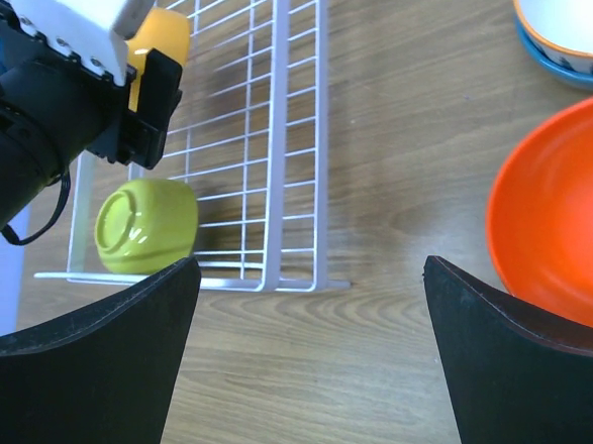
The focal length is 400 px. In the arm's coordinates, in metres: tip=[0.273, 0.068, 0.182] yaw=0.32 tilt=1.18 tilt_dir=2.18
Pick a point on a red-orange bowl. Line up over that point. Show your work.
Red-orange bowl: at (576, 222)
Going straight down, the gripper lands at: (451, 282)
Offset right in the image ≈ 0.083 m
Offset up in the image ≈ 0.024 m
Image right, in the arm's axes = (cos(yaw), sin(yaw)) = (cos(0.32), sin(0.32)) = (0.949, 0.315)
Image up, in the arm's axes = (-sin(yaw), cos(yaw)) = (-0.315, 0.949)
Move = offset right · image right + offset up · image up = 0.083 · (0.949, 0.315) + 0.024 · (-0.315, 0.949) = (0.071, 0.049) m
Target = tip + move = (0.273, 0.068) + (0.071, 0.049) = (0.344, 0.117) m
Distance to move = √(0.071² + 0.049²) = 0.086 m
Lined up to begin with (within 0.02 m)? 0.086 ≥ 0.02, so no
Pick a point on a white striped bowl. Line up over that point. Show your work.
White striped bowl: at (586, 10)
Going straight down, the gripper lands at: (451, 282)
Offset right in the image ≈ 0.103 m
Offset up in the image ≈ 0.139 m
Image right, in the arm's axes = (cos(yaw), sin(yaw)) = (cos(0.32), sin(0.32)) = (0.949, 0.315)
Image up, in the arm's axes = (-sin(yaw), cos(yaw)) = (-0.315, 0.949)
Move = offset right · image right + offset up · image up = 0.103 · (0.949, 0.315) + 0.139 · (-0.315, 0.949) = (0.054, 0.164) m
Target = tip + move = (0.273, 0.068) + (0.054, 0.164) = (0.327, 0.232) m
Distance to move = √(0.054² + 0.164²) = 0.173 m
Lined up to begin with (within 0.02 m)? 0.173 ≥ 0.02, so no
